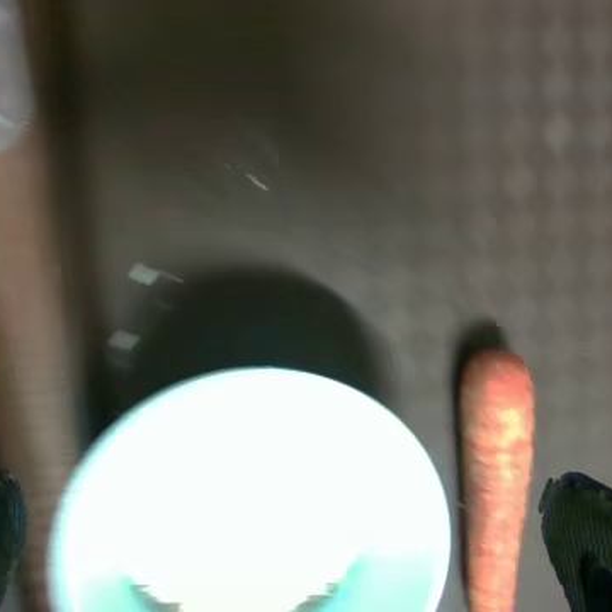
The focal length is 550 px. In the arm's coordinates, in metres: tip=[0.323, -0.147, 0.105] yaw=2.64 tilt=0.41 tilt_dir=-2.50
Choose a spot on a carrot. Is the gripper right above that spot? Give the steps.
Carrot: at (495, 379)
Going straight down, the gripper lands at: (234, 391)
Error right in the picture ≈ 0.098 m
Error up in the picture ≈ -0.002 m
Picture right, in the arm's axes = (cos(yaw), sin(yaw)) = (cos(2.64), sin(2.64)) = (-0.877, 0.481)
Picture up, in the arm's axes = (-sin(yaw), cos(yaw)) = (-0.481, -0.877)
Move = error right × picture right + error up × picture up = 0.098 × (-0.877, 0.481) + (-0.002) × (-0.481, -0.877) = (-0.085, 0.049) m
New position = tip + move = (0.323, -0.147) + (-0.085, 0.049) = (0.238, -0.098) m
Distance to move = √((-0.085)² + 0.049²) = 0.098 m
Lined up (within 0.02 m)? 0.098 ≥ 0.02, so no
